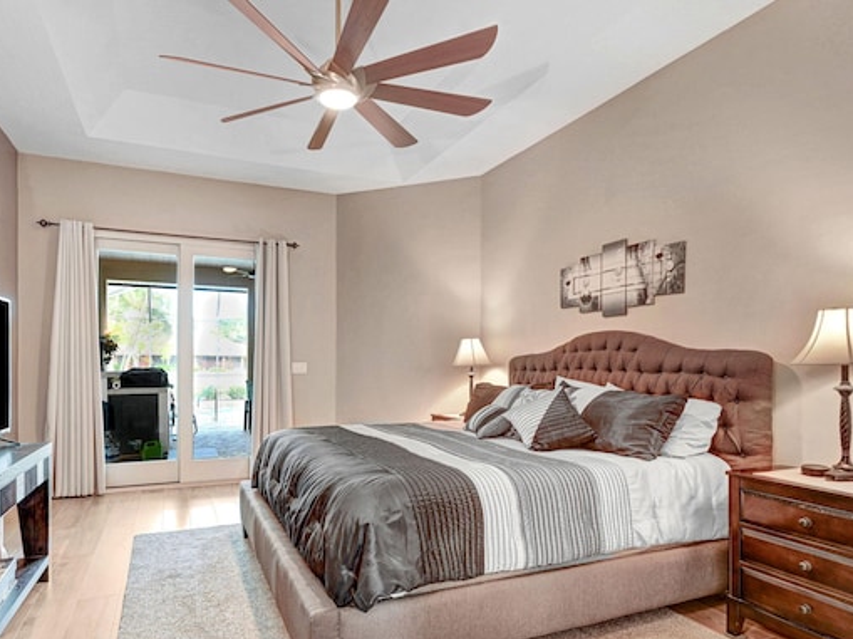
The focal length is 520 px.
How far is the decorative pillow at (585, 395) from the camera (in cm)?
331.6
